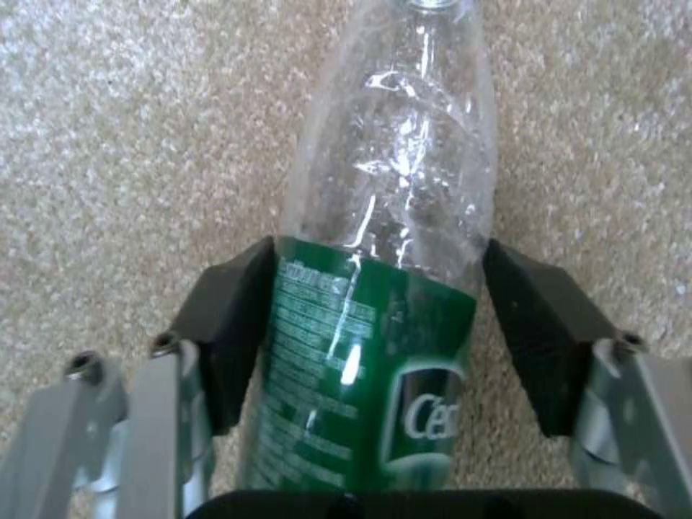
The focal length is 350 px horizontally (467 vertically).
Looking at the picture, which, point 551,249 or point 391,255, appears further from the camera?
point 551,249

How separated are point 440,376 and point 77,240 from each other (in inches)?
5.52

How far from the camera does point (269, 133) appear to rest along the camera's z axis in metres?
0.136

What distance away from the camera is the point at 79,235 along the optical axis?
0.136 m

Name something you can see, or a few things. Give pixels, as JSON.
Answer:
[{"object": "clear bottle", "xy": [395, 166]}]

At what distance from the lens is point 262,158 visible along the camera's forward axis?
0.446 feet

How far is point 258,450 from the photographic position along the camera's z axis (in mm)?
101

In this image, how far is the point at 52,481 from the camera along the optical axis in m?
0.059

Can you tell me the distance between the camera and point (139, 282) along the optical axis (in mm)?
137

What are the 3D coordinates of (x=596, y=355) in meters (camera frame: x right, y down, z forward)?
(0.056, 0.016, 0.079)

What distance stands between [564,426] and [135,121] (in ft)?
0.532

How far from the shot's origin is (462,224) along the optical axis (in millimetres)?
111

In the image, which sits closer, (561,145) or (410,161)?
(410,161)

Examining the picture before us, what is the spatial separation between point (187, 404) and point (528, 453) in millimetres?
131

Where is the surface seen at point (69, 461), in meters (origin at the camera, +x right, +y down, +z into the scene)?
(-0.051, 0.028, 0.063)

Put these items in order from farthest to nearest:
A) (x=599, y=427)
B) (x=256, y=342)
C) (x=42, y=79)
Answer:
1. (x=42, y=79)
2. (x=256, y=342)
3. (x=599, y=427)

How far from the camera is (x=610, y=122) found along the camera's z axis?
0.446 feet

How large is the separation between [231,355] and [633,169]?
0.508ft
